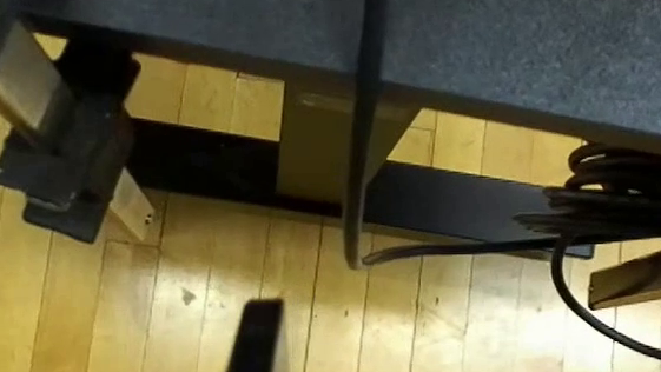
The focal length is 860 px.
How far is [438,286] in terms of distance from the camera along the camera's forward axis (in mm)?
933

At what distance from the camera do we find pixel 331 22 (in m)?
0.185

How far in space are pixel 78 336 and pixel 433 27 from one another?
0.775m

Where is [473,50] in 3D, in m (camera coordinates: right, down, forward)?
(0.030, -0.029, 0.184)

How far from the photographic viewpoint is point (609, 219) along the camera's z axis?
28.6 centimetres

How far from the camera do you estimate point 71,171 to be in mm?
235

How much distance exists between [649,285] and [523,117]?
14.2 cm

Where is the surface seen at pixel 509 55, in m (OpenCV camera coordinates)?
(0.038, -0.027, 0.184)

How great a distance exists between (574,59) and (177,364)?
766mm

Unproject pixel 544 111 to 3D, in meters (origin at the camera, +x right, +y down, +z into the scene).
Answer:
(0.046, -0.016, 0.184)

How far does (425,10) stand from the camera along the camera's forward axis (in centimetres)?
18.4

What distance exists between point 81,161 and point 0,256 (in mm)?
708

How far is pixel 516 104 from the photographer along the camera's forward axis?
0.601 feet

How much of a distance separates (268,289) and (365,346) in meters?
0.122

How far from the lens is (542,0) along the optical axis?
7.34 inches

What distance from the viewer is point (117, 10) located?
0.182m

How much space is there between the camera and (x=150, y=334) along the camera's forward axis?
2.927 feet
